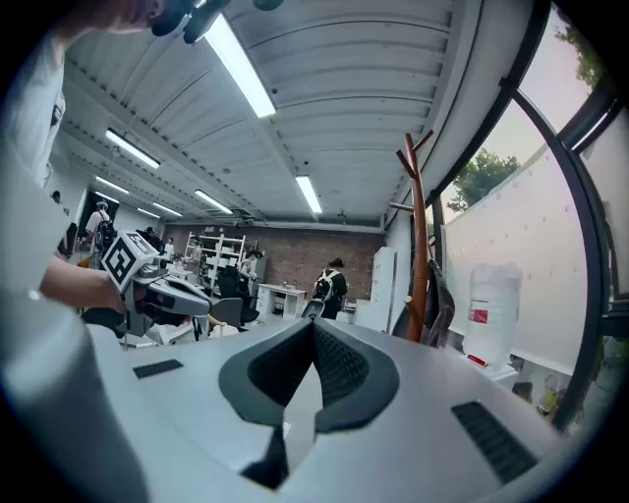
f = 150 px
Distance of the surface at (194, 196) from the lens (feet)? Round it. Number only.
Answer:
11
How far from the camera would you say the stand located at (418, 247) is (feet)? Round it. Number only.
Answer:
1
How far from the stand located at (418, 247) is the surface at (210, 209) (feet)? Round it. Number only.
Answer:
18
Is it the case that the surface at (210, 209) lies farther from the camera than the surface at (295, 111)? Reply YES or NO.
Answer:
YES
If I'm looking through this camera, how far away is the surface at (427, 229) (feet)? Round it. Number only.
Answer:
1
